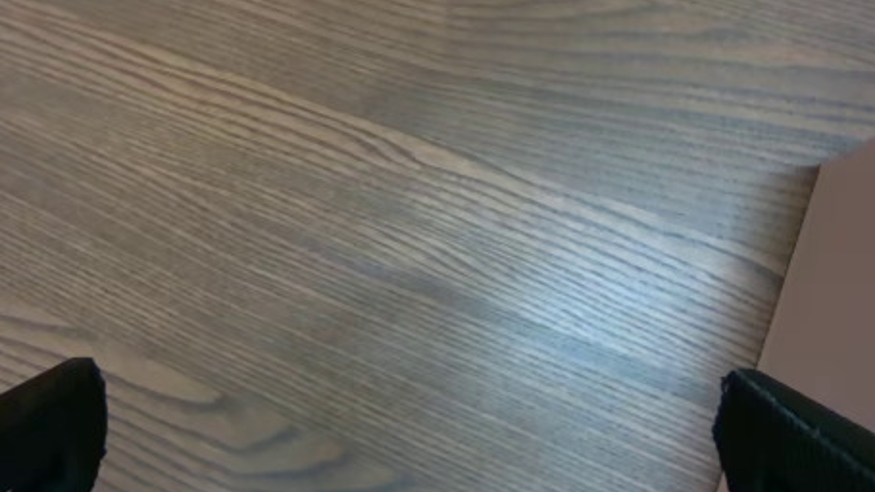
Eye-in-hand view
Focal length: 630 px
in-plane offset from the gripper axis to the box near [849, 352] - 6.4 inches right and 3.6 inches down
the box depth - 9.1 inches
